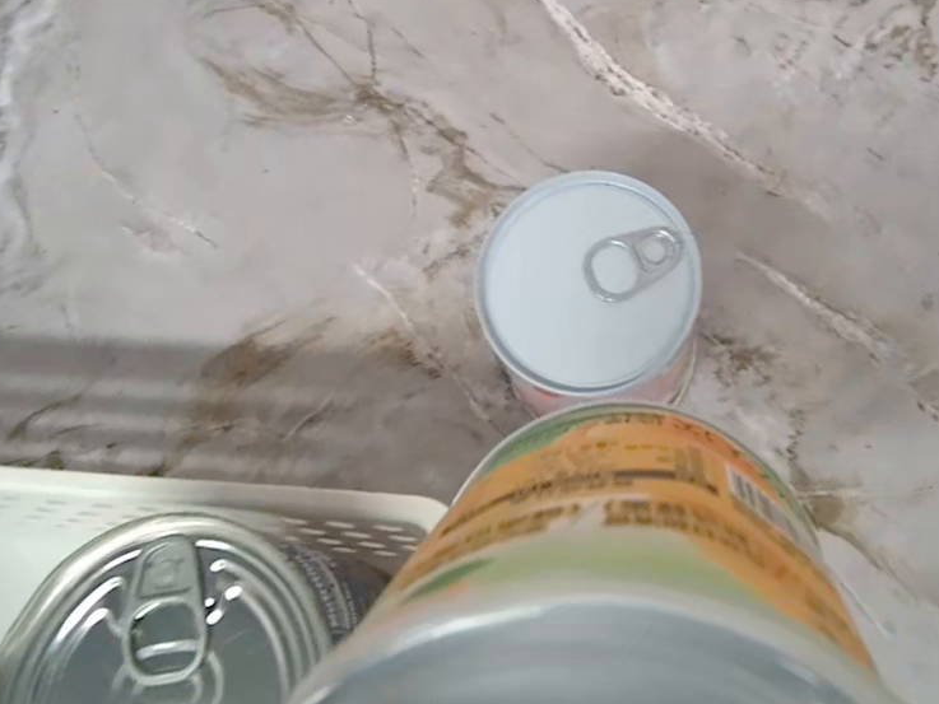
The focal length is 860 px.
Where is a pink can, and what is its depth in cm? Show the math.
Position in the image: (590, 278)
Opposite edges: (476, 299), (701, 282)
Apparent size = sqrt((701 - 476)^2 + (299 - 282)^2) = 226 px
True size ≈ 7.4 cm
Depth = focal length * true size / apparent size = 860 * 7.4 / 226 = 28.2 cm
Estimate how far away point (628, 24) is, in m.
0.390
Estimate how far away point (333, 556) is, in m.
0.241
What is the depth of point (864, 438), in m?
0.318
